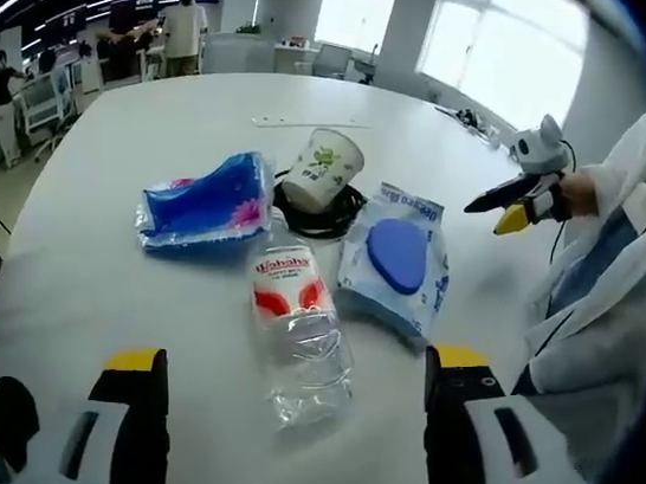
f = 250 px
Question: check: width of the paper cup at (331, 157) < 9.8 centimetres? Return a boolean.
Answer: True

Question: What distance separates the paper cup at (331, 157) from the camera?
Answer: 9.9 inches

